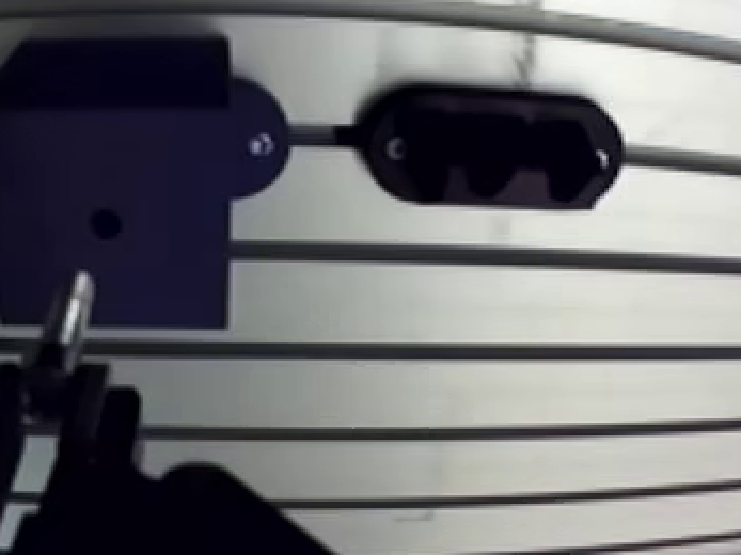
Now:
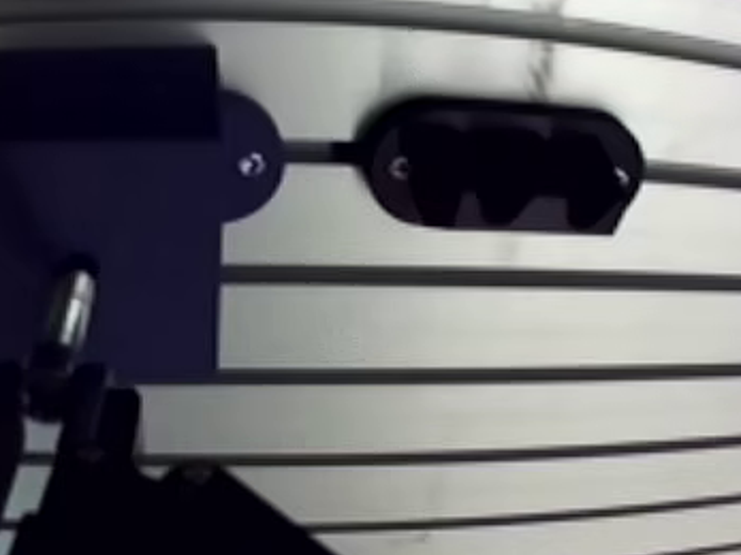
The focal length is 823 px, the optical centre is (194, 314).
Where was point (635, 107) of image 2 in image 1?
[614, 95]
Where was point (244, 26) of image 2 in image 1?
[253, 20]
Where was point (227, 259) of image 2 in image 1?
[236, 235]
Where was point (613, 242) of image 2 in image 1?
[599, 222]
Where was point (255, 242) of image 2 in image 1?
[262, 219]
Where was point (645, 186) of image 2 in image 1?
[627, 169]
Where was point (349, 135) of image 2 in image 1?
[349, 119]
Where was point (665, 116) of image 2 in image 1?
[643, 103]
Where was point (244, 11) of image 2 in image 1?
[253, 6]
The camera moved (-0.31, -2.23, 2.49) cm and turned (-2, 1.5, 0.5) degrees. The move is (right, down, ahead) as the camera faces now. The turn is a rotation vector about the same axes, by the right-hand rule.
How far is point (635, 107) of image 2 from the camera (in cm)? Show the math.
Same point in image 1: (614, 95)
Lens distortion: too large to triangulate
Depth by eye ≈ 25.3 cm
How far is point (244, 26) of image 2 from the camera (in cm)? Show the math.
Same point in image 1: (253, 20)
Lens distortion: too large to triangulate
Depth by eye ≈ 24.3 cm
